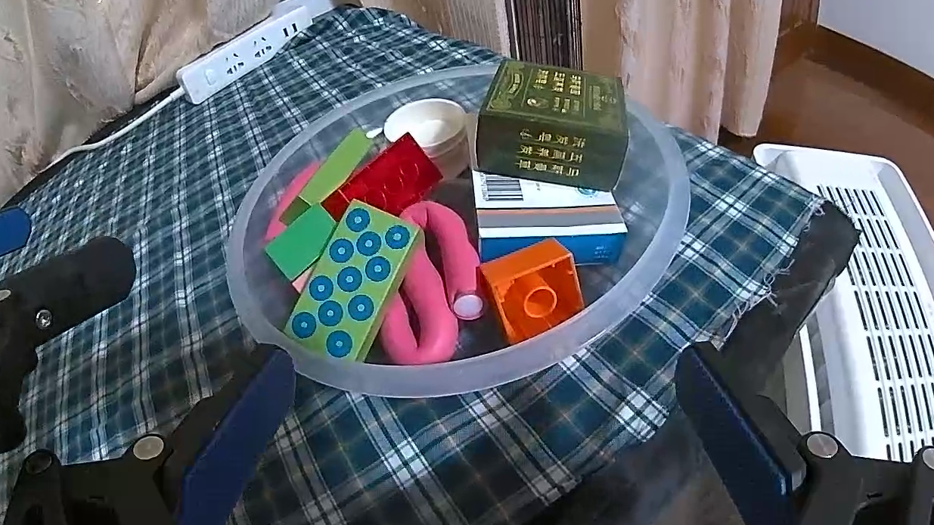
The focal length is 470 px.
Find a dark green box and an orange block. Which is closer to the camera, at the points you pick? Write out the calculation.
Dark green box: pixel (550, 125), depth: about 19.3 cm
Orange block: pixel (532, 285), depth: about 16.8 cm
Compare the depths: 16.8 < 19.3
Answer: orange block
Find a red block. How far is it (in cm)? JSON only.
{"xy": [398, 175], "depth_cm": 23.3}
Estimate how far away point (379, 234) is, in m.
0.175
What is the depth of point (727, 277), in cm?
18.4
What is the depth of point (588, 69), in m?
0.944
